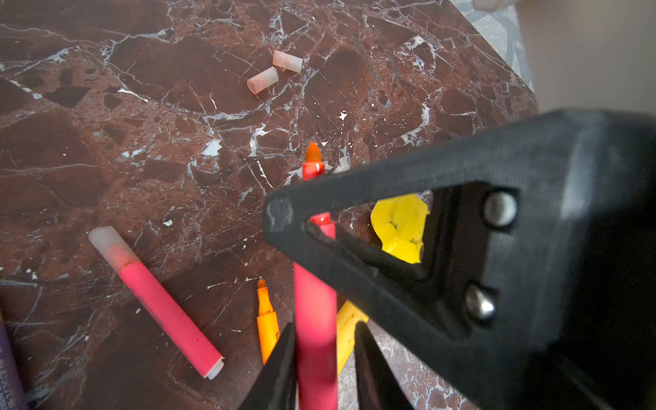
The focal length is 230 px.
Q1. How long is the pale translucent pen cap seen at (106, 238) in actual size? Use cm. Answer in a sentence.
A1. The object referred to as the pale translucent pen cap seen at (106, 238) is roughly 3 centimetres long.

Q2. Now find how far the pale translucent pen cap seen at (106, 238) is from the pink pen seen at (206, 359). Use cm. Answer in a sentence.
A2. A straight line from the pink pen seen at (206, 359) to the pale translucent pen cap seen at (106, 238) would be 11 centimetres long.

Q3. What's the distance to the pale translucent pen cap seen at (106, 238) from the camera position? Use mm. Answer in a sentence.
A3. Relative to the camera, the pale translucent pen cap seen at (106, 238) sits at a depth of 171 millimetres.

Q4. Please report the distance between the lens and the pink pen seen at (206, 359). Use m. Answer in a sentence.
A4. The camera sees the pink pen seen at (206, 359) at a depth of 0.16 metres.

